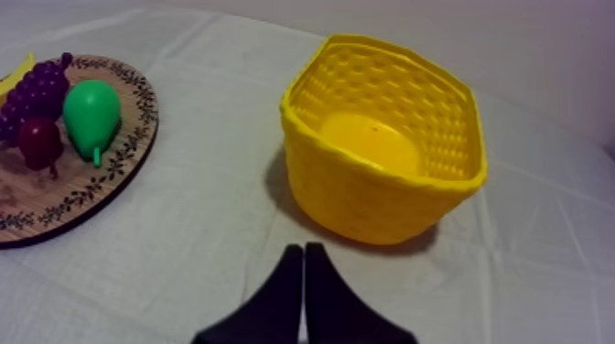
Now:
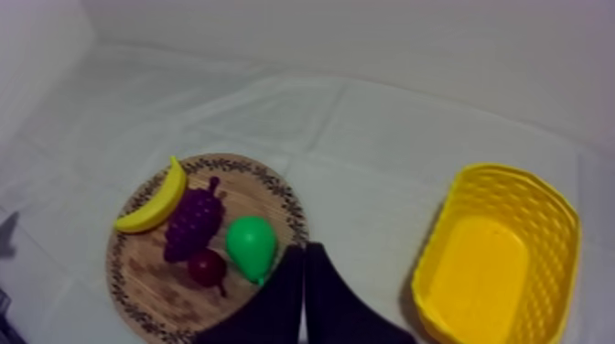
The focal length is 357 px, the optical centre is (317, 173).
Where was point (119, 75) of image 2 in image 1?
out of view
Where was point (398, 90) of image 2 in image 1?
[267, 23]
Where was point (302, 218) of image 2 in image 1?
[153, 100]
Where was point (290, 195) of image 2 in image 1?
[144, 83]
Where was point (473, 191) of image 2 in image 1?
[346, 74]
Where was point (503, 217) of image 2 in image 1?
[383, 113]
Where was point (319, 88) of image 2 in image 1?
[188, 18]
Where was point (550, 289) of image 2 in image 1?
[453, 161]
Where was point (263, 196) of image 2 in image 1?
[114, 85]
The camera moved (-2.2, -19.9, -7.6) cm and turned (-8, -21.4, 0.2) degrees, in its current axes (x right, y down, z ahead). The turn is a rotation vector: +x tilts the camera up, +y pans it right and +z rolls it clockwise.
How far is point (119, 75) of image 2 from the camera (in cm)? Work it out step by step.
In image 1: out of view, so can't triangulate
Estimated depth ≈ 72.3 cm
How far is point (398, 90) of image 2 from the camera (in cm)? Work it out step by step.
In image 1: (267, 23)
Lens distortion: too large to triangulate
Estimated depth ≈ 62.1 cm
